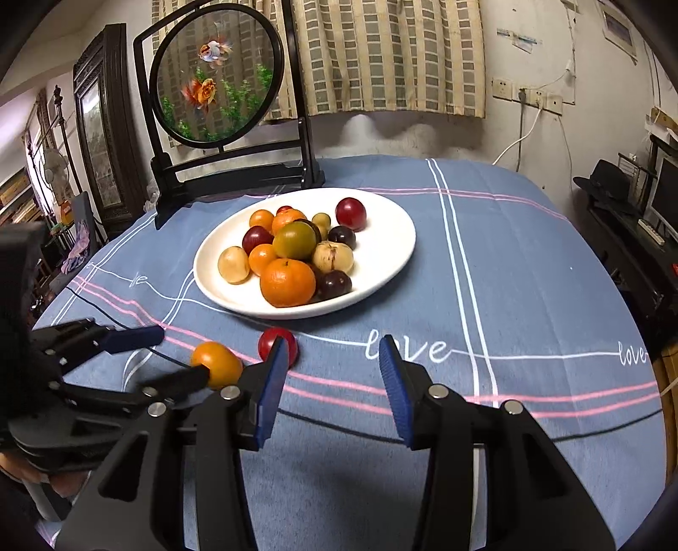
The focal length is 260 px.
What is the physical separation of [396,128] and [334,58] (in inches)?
14.65

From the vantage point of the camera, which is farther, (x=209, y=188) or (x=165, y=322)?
(x=209, y=188)

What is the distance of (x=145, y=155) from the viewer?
116.6cm

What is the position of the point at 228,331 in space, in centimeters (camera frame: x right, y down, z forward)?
(-10.1, 5.2, 22.9)

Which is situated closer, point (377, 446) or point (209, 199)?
point (377, 446)

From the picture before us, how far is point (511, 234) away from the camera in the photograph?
274mm

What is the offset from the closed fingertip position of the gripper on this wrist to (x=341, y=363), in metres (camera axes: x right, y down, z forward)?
(0.004, 0.029, 0.063)

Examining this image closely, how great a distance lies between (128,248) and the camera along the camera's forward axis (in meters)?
0.398

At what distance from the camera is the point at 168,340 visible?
222 mm

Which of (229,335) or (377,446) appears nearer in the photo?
(377,446)

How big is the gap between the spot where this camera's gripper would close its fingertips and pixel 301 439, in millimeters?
77

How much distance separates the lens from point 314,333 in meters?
0.217

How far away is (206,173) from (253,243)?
1198 millimetres

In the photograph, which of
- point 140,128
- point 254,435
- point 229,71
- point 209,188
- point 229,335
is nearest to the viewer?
point 254,435

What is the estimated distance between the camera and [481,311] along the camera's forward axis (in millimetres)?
203

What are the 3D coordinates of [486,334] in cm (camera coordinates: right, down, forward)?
(12.3, 4.7, 18.4)

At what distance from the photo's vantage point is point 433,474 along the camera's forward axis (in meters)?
0.046

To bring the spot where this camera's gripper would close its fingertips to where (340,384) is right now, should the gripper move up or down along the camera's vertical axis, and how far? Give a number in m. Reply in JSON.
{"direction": "down", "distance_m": 0.041}

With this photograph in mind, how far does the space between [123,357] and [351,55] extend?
1.077 metres

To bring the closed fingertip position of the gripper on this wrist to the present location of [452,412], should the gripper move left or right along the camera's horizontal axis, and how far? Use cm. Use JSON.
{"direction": "right", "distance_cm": 3.4}

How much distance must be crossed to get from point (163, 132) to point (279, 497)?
64.08 inches

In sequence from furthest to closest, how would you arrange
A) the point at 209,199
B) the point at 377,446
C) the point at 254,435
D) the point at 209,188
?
1. the point at 209,199
2. the point at 209,188
3. the point at 377,446
4. the point at 254,435

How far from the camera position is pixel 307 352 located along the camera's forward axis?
0.204 m

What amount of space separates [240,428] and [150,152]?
68.79 inches

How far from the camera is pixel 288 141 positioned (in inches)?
15.62

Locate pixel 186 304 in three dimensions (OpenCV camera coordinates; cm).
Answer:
(-17.0, 3.1, 26.1)

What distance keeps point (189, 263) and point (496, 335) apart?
367mm
